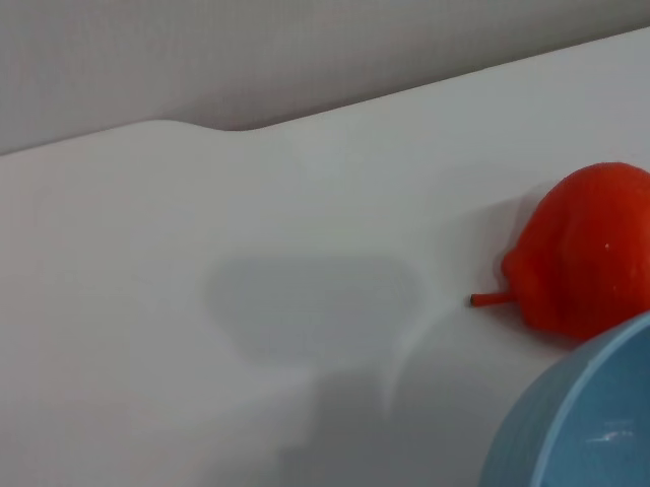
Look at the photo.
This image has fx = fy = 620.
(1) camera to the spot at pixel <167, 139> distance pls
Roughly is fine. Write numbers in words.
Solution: thirty-five centimetres
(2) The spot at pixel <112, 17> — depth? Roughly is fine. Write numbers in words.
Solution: twenty-nine centimetres
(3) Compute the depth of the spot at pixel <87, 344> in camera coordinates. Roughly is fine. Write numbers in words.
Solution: twenty-nine centimetres
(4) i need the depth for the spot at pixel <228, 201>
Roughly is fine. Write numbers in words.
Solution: thirty-three centimetres
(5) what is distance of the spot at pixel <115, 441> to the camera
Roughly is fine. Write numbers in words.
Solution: twenty-seven centimetres
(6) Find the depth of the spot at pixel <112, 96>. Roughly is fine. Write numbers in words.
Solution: thirty-three centimetres
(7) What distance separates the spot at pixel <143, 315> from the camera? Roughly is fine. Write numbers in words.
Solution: thirty centimetres
